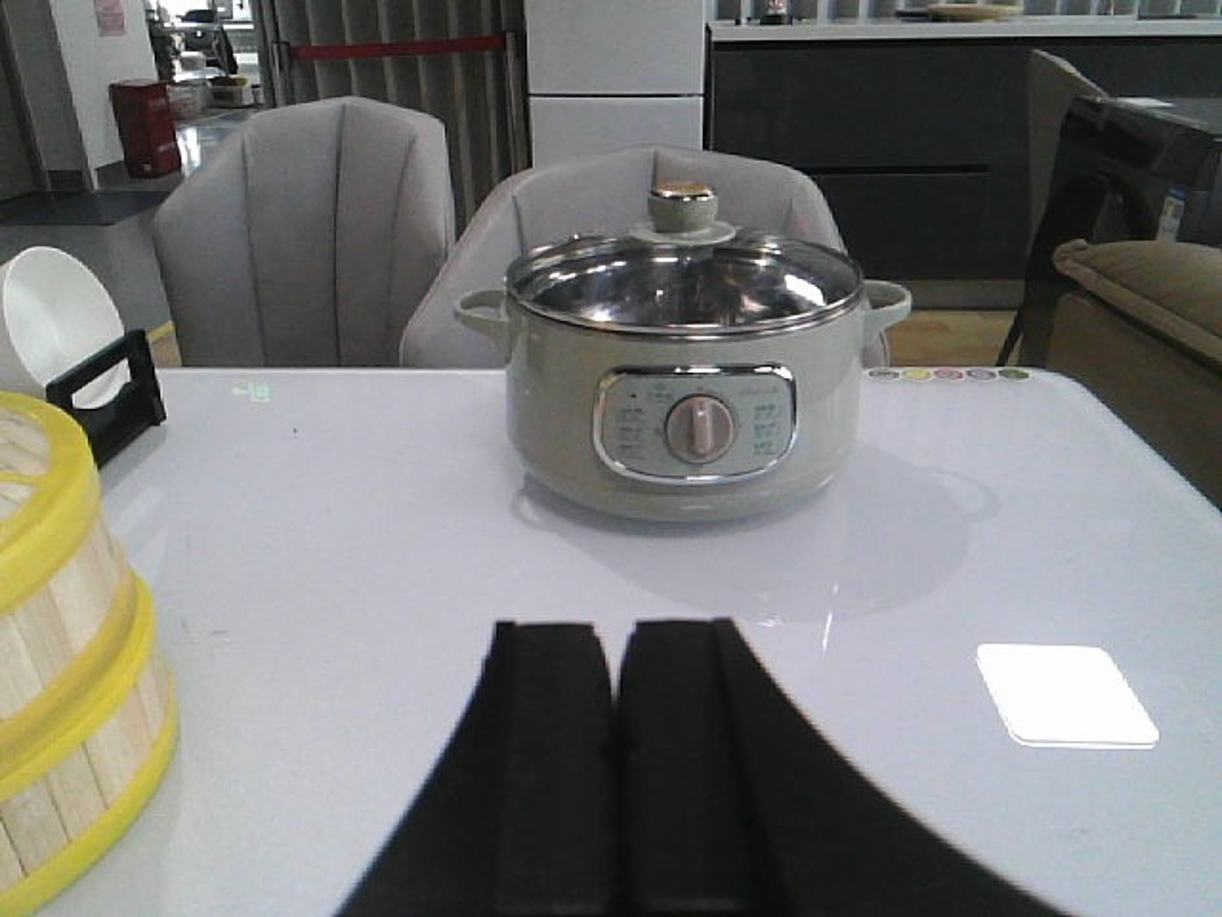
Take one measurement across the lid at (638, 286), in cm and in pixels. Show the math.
True size ≈ 22.6 cm
Opposite edges: (511, 292), (860, 276)
Apparent size = √((860 - 511)² + (292 - 276)²) = 349 px
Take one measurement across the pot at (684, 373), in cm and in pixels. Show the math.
True size ≈ 17.9 cm
Opposite edges: (677, 241), (703, 519)
Apparent size = √((703 - 677)² + (519 - 241)²) = 279 px
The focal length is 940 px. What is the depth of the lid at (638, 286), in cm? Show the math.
Distance = focal length · true size / apparent size = 940 · 22.6 / 349 = 60.9 cm
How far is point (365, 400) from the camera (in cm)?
80.4
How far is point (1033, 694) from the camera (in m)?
0.462
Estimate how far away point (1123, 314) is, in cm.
143.9
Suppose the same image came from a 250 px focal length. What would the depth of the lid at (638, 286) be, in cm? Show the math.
Distance = focal length · true size / apparent size = 250 · 22.6 / 349 = 16.2 cm
